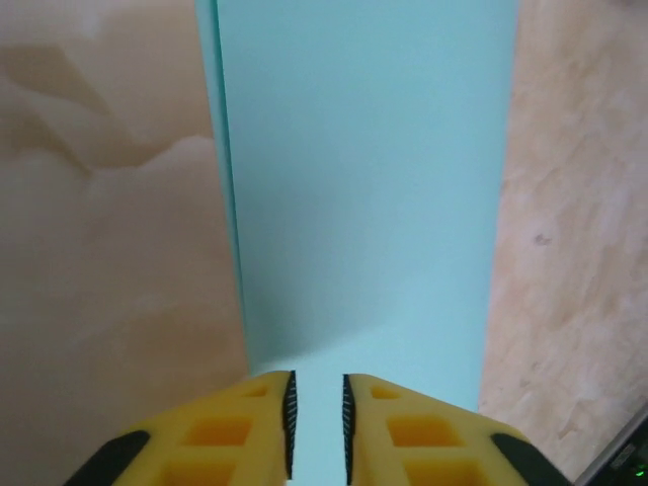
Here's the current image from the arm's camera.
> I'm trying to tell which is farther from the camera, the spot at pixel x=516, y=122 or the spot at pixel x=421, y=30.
The spot at pixel x=516, y=122.
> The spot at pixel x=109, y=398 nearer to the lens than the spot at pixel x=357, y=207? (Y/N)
Y.
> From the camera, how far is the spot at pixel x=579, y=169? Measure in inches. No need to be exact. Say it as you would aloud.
Seven inches.
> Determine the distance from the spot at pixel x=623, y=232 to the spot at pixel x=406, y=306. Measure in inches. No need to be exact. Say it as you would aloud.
Seven inches.
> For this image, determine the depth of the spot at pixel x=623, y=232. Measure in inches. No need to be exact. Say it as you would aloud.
Nine inches.
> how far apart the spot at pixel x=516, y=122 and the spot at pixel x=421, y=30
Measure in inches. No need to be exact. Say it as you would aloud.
Two inches.
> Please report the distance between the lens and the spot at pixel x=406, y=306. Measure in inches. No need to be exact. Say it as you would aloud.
Five inches.
